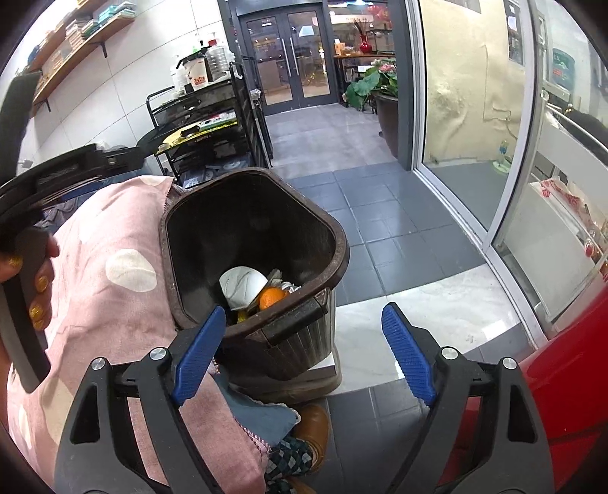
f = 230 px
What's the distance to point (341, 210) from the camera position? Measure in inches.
about 51.5 inches
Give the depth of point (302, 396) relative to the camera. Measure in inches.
about 21.2 inches
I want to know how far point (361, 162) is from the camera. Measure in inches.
about 76.0 inches
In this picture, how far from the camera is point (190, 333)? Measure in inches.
about 3.2 inches
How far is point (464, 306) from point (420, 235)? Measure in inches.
about 17.0 inches
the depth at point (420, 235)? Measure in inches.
about 41.9 inches
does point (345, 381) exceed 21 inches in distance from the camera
yes
